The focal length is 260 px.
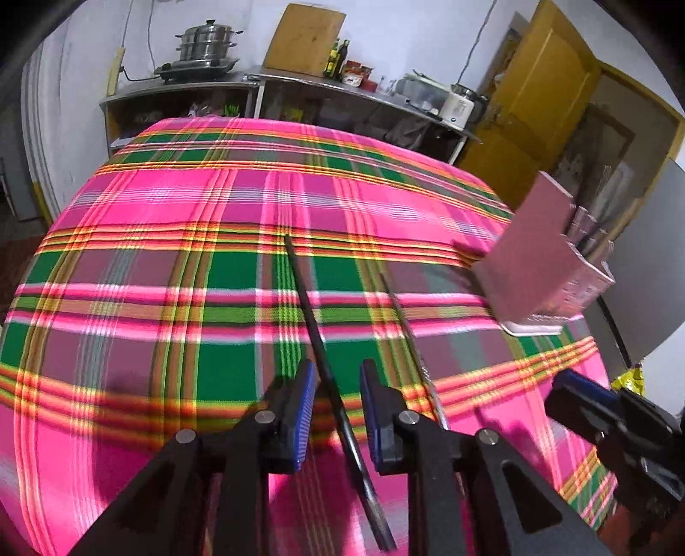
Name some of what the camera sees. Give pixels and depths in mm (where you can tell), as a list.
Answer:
- cloth (128,223): 171 mm
- yellow door (535,103)
- black stick (305,308): 176 mm
- steamer (208,43)
- shelf (257,85): 742 mm

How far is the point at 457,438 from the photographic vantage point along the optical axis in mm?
68

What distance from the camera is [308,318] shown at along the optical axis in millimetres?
173

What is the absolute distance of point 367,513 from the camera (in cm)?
10.8

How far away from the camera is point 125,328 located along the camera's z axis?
12.6 cm

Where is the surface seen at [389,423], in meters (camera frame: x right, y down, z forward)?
(0.016, 0.040, 0.077)

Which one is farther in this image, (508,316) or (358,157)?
(358,157)

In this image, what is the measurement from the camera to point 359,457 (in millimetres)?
128

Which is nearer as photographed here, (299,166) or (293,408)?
(293,408)

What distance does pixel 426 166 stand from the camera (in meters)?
0.46

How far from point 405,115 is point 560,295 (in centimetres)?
147.8

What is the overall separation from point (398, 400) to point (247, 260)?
0.486 ft

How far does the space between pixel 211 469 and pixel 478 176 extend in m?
1.79

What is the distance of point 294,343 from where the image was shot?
0.524 feet

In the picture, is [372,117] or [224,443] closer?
[224,443]

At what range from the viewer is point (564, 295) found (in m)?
0.19

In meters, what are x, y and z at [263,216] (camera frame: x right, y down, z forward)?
(-0.066, -0.073, 0.217)

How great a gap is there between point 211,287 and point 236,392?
0.245 ft
